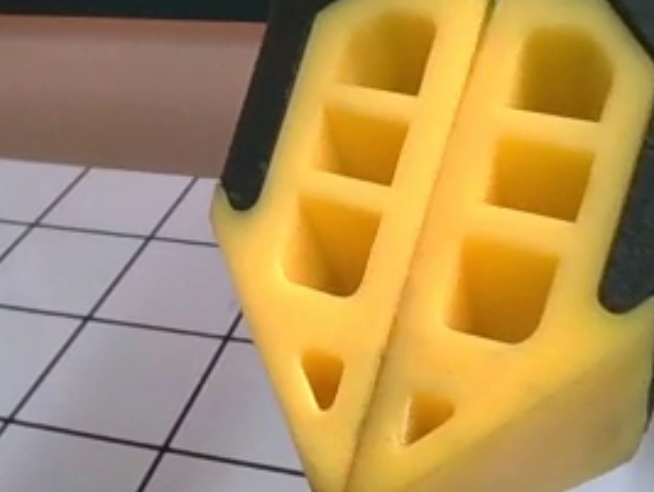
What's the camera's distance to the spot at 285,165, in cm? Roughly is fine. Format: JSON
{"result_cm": 11}
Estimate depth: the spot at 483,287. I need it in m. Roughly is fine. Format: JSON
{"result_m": 0.11}
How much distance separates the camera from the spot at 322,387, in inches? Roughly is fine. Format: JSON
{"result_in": 4}
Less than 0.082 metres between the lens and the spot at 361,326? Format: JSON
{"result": false}
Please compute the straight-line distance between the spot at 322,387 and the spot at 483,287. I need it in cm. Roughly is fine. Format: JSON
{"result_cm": 2}
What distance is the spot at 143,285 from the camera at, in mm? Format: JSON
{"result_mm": 674}
